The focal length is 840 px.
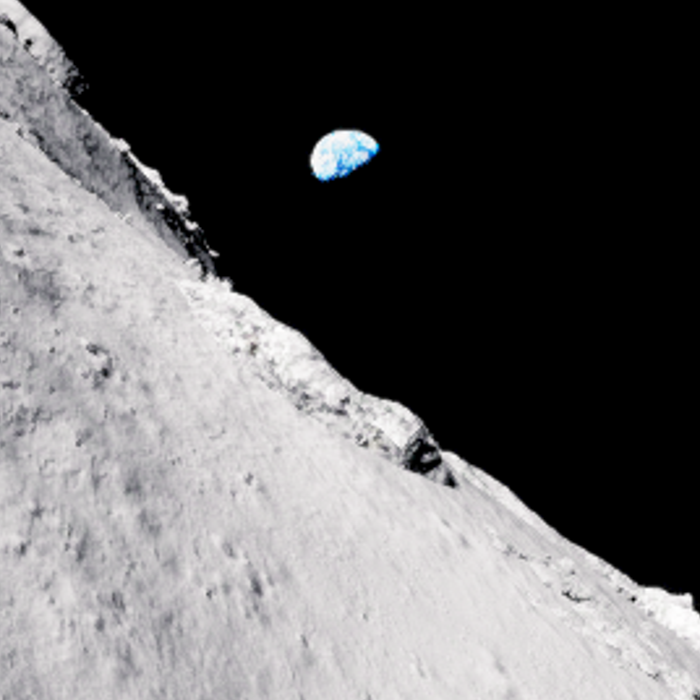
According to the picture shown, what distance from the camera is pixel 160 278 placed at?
41126 millimetres

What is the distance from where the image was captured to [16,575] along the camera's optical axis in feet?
44.2

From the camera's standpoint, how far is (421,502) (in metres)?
33.6

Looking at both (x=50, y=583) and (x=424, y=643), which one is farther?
(x=424, y=643)

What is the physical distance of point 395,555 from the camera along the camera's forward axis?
27.1 m

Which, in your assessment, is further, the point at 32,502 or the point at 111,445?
the point at 111,445

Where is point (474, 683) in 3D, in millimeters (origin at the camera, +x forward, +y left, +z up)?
(22839, -3191, -8537)

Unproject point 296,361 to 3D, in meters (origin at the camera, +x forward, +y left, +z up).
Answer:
(34.81, 2.27, -0.35)

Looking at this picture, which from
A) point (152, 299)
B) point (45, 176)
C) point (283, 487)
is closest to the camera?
point (283, 487)

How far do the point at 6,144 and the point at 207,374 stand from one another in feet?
67.8

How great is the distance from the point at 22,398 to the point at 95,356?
560cm

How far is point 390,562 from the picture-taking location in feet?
86.2

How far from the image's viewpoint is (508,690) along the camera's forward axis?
23584mm

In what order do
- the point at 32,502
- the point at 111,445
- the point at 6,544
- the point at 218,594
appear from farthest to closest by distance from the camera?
the point at 111,445
the point at 218,594
the point at 32,502
the point at 6,544

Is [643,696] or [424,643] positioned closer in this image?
[424,643]

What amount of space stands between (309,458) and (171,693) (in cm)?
1627

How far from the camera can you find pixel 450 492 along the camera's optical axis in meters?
37.5

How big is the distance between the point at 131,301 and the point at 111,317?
4.31 m

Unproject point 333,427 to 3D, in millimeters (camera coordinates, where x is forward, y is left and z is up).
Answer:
(35436, 762, -3067)

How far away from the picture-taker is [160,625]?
15585 mm

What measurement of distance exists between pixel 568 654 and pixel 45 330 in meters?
19.3

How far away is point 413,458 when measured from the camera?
121 feet

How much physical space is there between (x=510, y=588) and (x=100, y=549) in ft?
60.3
